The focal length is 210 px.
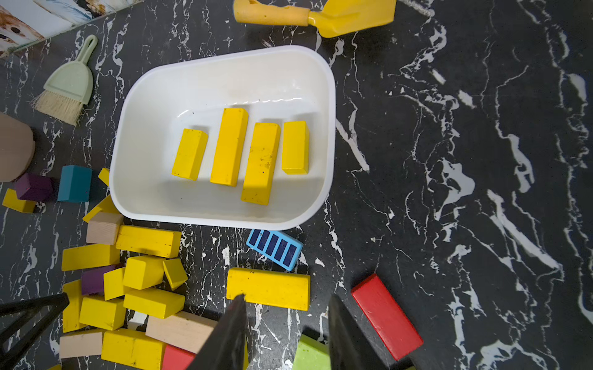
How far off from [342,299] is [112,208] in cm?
32.5

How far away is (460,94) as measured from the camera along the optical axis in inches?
8.40

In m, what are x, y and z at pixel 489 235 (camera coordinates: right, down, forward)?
(0.184, 0.040, 0.188)

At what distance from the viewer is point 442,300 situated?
19.0 centimetres

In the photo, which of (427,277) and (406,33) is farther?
(406,33)

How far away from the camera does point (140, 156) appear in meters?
0.257

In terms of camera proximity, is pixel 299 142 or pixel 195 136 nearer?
pixel 299 142

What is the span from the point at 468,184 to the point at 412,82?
0.115 metres

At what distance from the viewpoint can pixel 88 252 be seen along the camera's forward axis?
288mm

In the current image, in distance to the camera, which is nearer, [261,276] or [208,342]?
[208,342]

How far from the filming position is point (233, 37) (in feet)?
0.993

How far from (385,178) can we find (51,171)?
20.87 inches

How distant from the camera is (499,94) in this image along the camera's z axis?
20.4 centimetres

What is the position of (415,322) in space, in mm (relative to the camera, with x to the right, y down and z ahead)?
(119, 117, 192)

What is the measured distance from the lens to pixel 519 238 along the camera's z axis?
182mm

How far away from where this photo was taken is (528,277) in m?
0.177

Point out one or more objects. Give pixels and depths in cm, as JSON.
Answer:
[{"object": "green block", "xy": [309, 353], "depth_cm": 19.7}, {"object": "lone yellow bar", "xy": [268, 288], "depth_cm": 21.7}]

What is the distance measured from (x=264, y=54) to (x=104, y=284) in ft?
1.028
